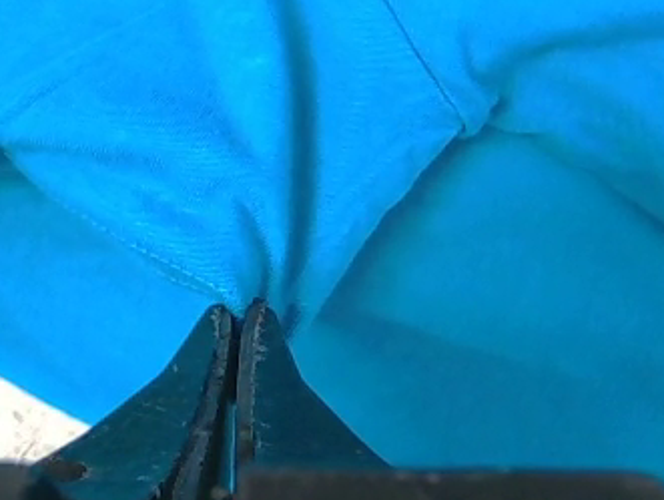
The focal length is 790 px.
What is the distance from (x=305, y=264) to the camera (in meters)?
0.157

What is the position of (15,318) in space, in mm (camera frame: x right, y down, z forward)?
(-76, 16, 185)

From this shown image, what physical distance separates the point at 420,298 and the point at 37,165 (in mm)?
85

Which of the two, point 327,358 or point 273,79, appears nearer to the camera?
point 273,79

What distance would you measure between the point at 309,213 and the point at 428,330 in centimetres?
3.9

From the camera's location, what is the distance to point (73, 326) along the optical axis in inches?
7.24

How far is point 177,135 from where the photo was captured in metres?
0.152

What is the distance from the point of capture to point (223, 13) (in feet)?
0.507

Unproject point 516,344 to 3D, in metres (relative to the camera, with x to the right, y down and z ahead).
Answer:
(0.039, 0.020, 0.172)

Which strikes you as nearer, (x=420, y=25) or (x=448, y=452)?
(x=420, y=25)

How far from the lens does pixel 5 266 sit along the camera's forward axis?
184 millimetres

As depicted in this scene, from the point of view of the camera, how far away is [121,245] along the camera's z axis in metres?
0.180

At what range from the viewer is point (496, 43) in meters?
0.153

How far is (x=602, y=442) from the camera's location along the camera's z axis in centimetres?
17.4

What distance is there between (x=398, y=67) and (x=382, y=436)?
8.0cm

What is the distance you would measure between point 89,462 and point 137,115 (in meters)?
0.092

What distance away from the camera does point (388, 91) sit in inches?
6.18

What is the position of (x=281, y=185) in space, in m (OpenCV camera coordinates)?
(-0.010, -0.012, 0.151)

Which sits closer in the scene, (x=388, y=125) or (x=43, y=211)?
(x=388, y=125)

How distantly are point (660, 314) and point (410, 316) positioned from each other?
0.051m

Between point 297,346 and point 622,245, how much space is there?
7.1cm
